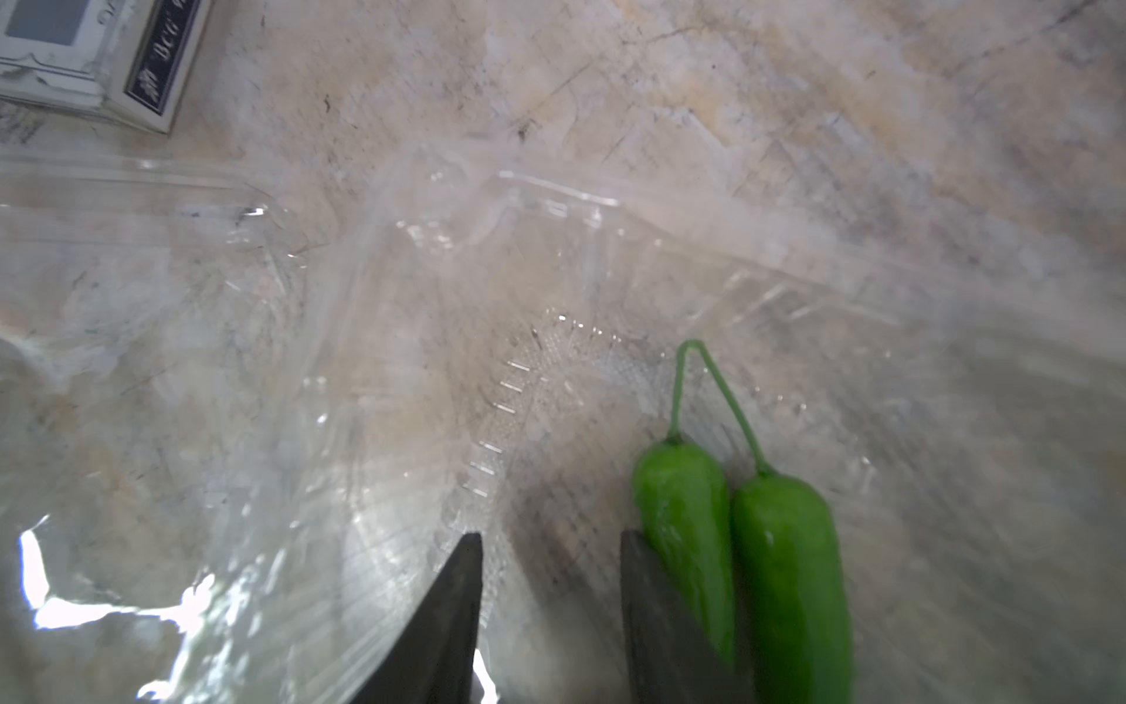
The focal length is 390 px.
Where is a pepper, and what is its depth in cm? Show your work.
Location: (678, 475)
Opposite edges: (639, 510), (728, 501)
Apparent size = sqrt((728 - 639)**2 + (510 - 501)**2) = 89 px
Actual size ~ 2.0 cm
Distance from the camera = focal length * actual size / apparent size = 390 * 2.0 / 89 = 8.8 cm
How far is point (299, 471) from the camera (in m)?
0.12
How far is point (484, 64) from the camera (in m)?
0.13
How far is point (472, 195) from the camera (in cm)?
12.3
